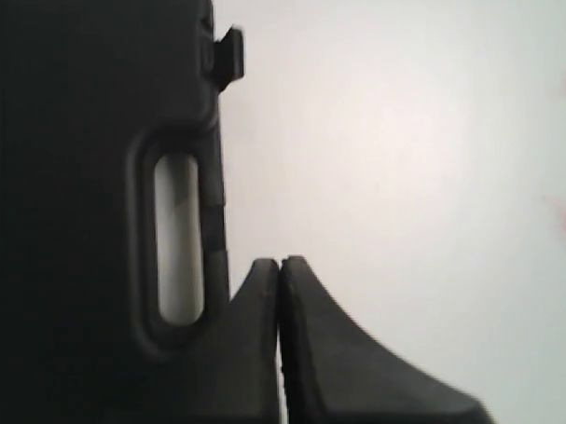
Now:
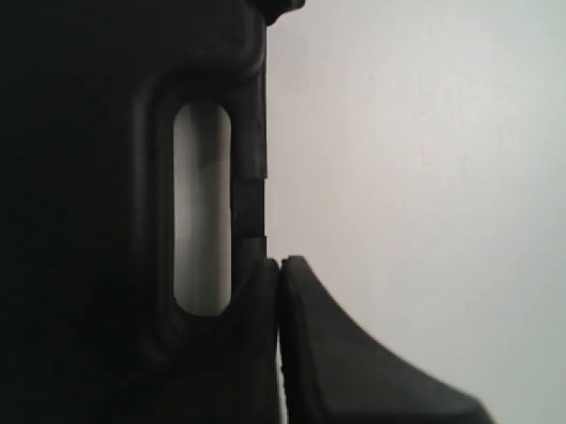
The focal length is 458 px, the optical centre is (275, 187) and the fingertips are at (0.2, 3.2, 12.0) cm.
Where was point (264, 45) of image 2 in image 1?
[217, 107]
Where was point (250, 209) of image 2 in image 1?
[215, 230]
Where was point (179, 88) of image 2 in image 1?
[158, 142]
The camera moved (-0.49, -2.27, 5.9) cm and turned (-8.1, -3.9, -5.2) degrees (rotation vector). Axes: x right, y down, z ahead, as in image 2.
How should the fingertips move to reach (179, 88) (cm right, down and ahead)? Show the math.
Match in image 1: (158, 142)
Lens distortion: small
Without the rotation = (158, 142) rotated by (8.1, 3.9, 5.2) degrees = (196, 67)
Disparity in y = 67 - 88 = -21 px
Pixels from centre = 67 - 187 = -120 px
Depth = (focal length * move down - pixels from centre * move ahead) / disparity = (458 * (-2.27) - (-120) * 5.9) / (-21) = (-1039.66 - (-708)) / (-21) = -331.66 / (-21) = 15.8 cm
Right of the camera = (x - centre x) * depth / focal length = (179 - 275) * 15.8 / 458 = -3.3 cm
Down from the camera = (y - centre y) * depth / focal length = (88 - 187) * 15.8 / 458 = -3.4 cm
Offset = (right, down, depth) - fingertips = (-3.3, -3.4, 15.8) - (0.2, 3.2, 12.0) = (-3.5, -6.6, 3.8) cm
If I closed now, would that point be between the fingertips? no
